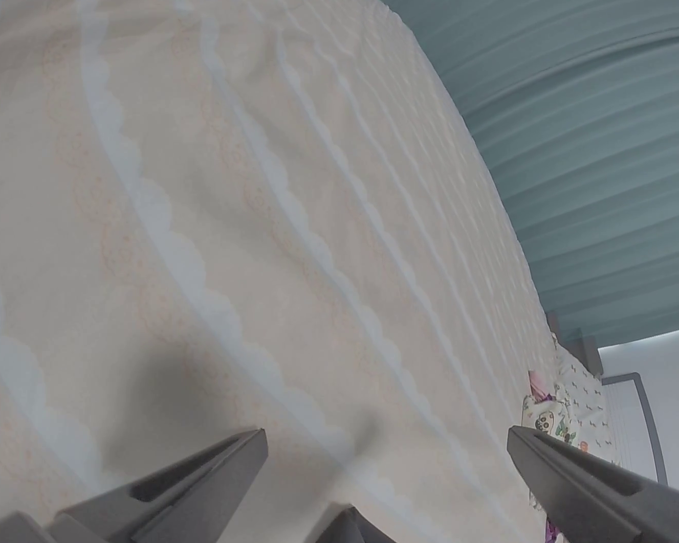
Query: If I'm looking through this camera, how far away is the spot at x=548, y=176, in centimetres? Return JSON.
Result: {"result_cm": 106.8}
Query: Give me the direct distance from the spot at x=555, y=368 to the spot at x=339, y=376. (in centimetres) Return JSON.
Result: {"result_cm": 117.5}
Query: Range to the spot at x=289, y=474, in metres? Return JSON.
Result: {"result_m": 0.103}
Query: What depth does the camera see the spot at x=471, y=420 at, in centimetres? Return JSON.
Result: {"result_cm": 23.2}
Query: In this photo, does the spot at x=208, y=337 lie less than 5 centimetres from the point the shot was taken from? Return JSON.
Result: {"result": false}
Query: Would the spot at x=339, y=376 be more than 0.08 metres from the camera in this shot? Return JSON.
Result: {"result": true}
